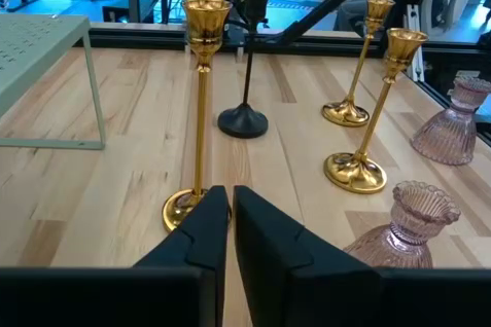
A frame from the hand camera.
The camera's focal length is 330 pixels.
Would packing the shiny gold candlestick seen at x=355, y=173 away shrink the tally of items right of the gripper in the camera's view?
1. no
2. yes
2.
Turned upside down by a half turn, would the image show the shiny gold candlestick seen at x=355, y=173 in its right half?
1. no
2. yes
1.
